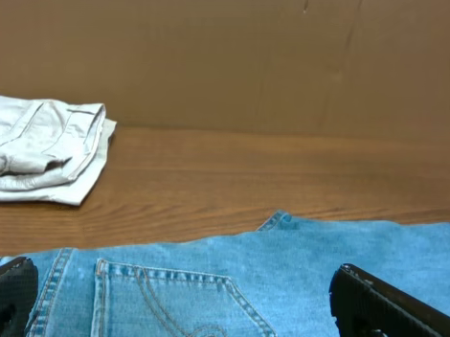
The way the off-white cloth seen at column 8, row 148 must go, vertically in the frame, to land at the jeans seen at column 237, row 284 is down.
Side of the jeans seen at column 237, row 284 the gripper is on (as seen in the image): left
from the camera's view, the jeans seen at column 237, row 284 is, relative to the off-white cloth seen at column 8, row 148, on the right.
